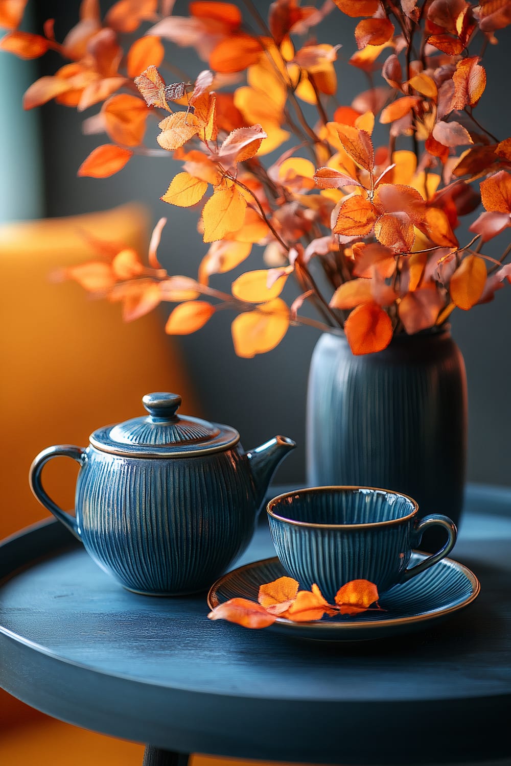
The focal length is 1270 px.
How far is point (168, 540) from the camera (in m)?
0.731
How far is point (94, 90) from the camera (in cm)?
79.9
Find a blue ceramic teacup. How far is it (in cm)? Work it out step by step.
Pixel: (350, 535)
Edge pixels: (272, 532), (454, 542)
Apparent span = √((454 - 272)² + (542 - 532)²) = 182 px
Real span ≈ 10.0 cm
Distance = focal length · real span / apparent span = 1270 · 10.0 / 182 = 69.8 cm
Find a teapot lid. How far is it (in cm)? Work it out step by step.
Pixel: (164, 432)
Edge pixels: (92, 433), (236, 432)
Apparent span = √((236 - 92)² + (433 - 432)²) = 144 px
Real span ≈ 8.6 cm
Distance = focal length · real span / apparent span = 1270 · 8.6 / 144 = 75.8 cm
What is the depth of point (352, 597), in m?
0.681
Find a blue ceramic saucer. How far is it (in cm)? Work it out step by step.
Pixel: (368, 624)
Edge pixels: (208, 601), (477, 594)
Apparent span = √((477 - 208)² + (601 - 594)²) = 269 px
Real span ≈ 15.3 cm
Distance = focal length · real span / apparent span = 1270 · 15.3 / 269 = 72.2 cm
